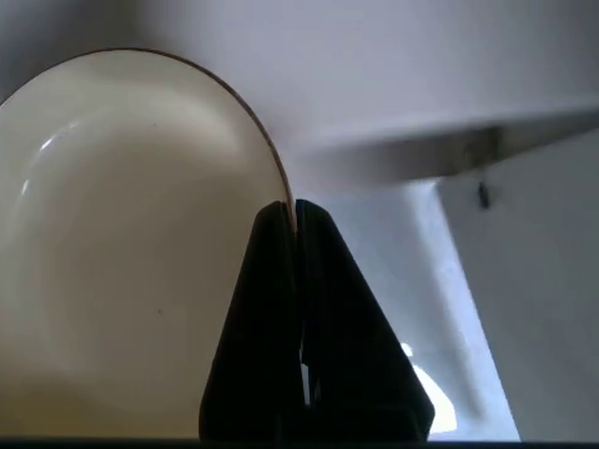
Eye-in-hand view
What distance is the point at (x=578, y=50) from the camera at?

235 mm

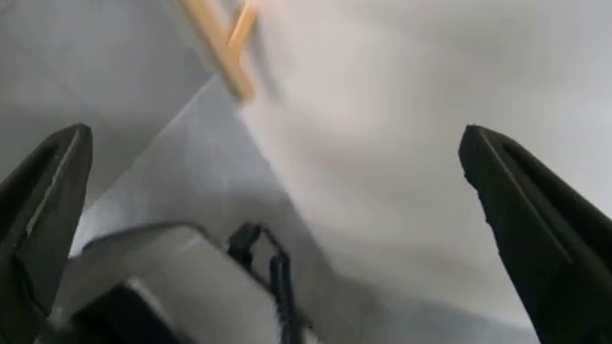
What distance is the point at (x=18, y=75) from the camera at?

706 mm

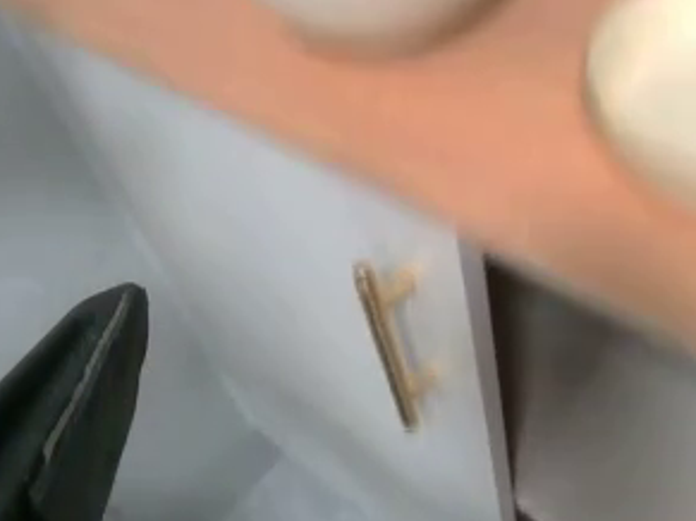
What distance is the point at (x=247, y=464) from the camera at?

1075 mm

